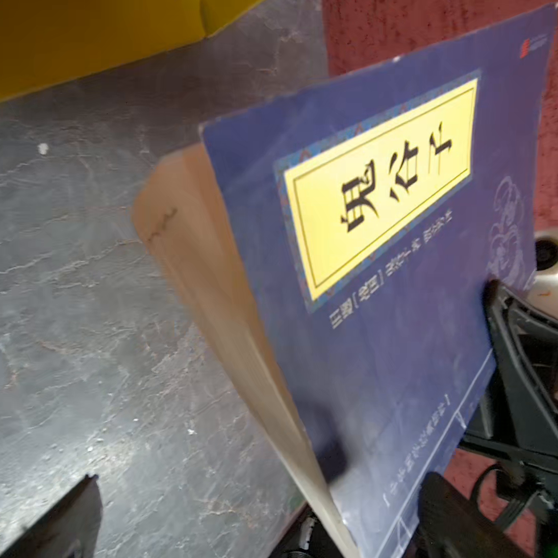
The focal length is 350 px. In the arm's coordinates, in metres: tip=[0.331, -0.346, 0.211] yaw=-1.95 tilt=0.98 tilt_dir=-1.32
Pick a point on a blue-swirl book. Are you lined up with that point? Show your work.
Blue-swirl book: pixel (330, 228)
Where the gripper would land if it went straight down: (16, 393)
Error right in the image ≈ 0.000 m
Error up in the image ≈ 0.066 m
Image right, in the arm's axes = (cos(yaw), sin(yaw)) = (cos(-1.95), sin(-1.95)) = (-0.370, -0.929)
Image up, in the arm's axes = (-sin(yaw), cos(yaw)) = (0.929, -0.370)
Move = error right × image right + error up × image up = 0.000 × (-0.370, -0.929) + 0.066 × (0.929, -0.370) = (0.061, -0.024) m
Target = tip + move = (0.331, -0.346) + (0.061, -0.024) = (0.392, -0.370) m
Distance to move = √(0.061² + (-0.024)²) = 0.066 m
Lined up (within 0.02 m)? 0.066 ≥ 0.02, so no
